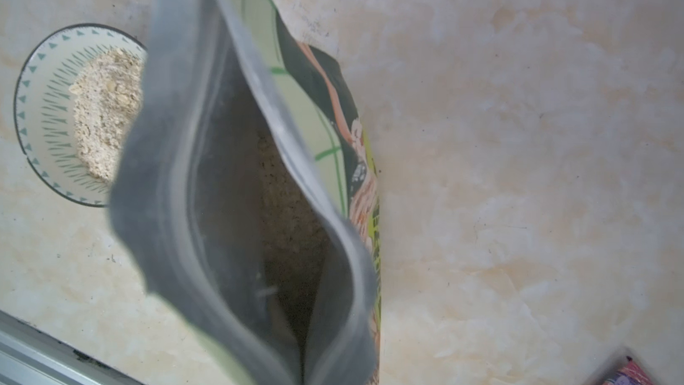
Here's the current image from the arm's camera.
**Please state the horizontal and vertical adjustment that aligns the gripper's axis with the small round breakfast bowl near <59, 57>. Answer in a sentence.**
You'd go 17.6 cm to the left and 7.1 cm up.

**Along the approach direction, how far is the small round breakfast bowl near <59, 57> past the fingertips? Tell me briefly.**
Looks like 14.7 cm.

